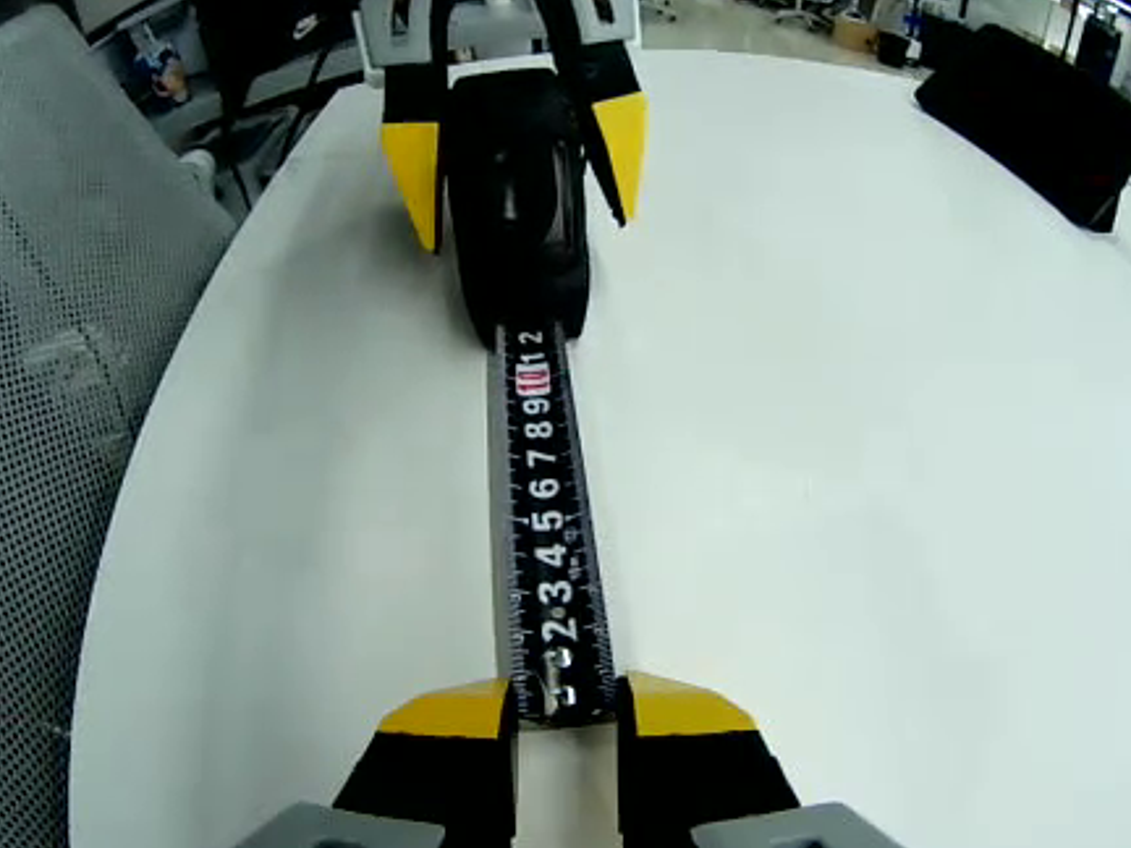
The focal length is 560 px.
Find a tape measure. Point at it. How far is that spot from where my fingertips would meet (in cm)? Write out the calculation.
Where the fingertips would meet: at (568, 674), depth ≈ 12.5 cm
Tape measure: at (548, 561), depth ≈ 13.5 cm
Forward = object depth − fingertip depth = 13.5 − 12.5 = 1.0 cm
Right of the fingertips ≈ -0.5 cm
Down from the fingertips ≈ -2.7 cm
Straight-line distance = √(forward² + right² + down²) = √(1.0² + (-0.5)² + (-2.7)²) = 2.9 cm
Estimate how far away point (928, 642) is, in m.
0.121
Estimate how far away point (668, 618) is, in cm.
13.4
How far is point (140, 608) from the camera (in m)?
0.136
